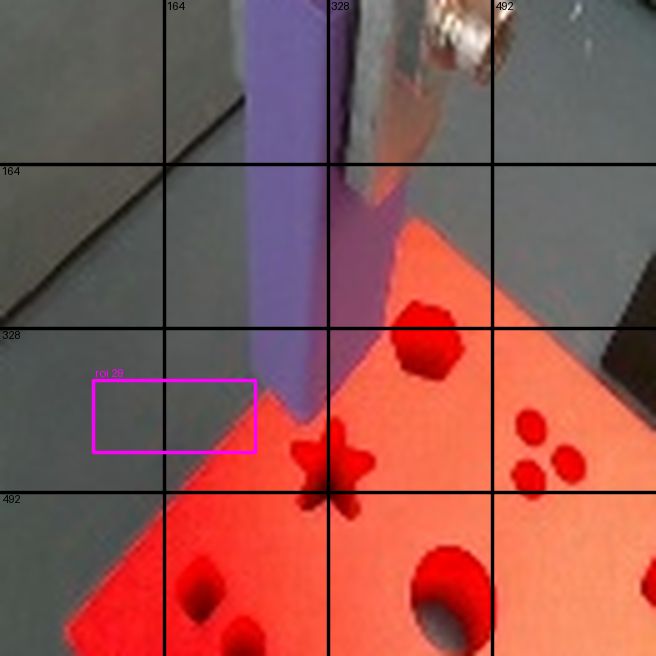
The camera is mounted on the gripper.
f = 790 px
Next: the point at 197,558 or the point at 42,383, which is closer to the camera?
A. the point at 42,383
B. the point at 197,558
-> B. the point at 197,558
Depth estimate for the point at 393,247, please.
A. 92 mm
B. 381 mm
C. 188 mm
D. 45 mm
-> C. 188 mm
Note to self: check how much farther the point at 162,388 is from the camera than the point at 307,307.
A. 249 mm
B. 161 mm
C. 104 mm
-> A. 249 mm
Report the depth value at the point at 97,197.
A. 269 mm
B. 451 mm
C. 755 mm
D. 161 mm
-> B. 451 mm
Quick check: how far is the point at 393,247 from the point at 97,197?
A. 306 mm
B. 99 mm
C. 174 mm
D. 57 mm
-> A. 306 mm
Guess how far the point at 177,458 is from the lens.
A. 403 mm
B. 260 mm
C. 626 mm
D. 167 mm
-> A. 403 mm
